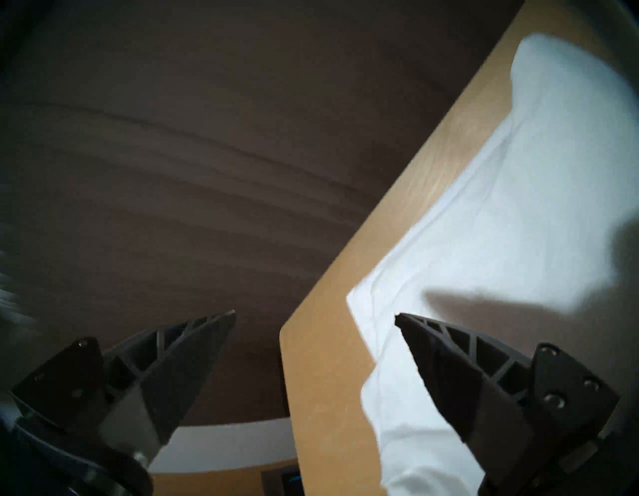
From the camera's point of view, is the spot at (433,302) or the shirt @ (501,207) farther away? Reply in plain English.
It would be the spot at (433,302).
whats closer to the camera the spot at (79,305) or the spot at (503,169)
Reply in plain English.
The spot at (503,169) is closer.
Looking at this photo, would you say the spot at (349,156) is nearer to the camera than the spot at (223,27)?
no
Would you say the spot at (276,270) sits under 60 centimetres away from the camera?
no
